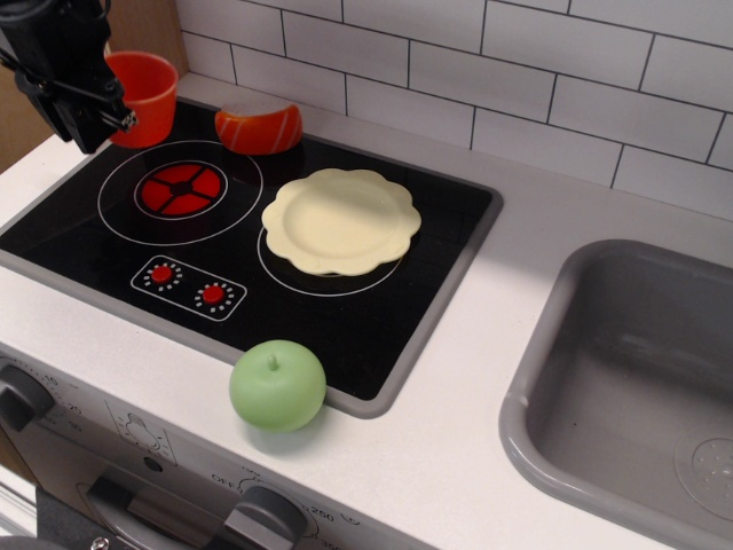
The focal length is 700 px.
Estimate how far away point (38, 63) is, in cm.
37.1
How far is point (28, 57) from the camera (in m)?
0.37
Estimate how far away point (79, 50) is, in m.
0.38
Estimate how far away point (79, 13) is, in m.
0.37
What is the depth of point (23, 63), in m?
0.38
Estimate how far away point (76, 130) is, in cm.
40.8
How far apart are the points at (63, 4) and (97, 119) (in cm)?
6.6
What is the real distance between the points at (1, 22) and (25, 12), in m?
0.01
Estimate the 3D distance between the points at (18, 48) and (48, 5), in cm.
3.9
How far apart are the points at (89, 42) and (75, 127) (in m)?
0.05
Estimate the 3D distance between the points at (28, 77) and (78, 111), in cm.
4.2
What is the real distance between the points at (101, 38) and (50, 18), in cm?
4.4
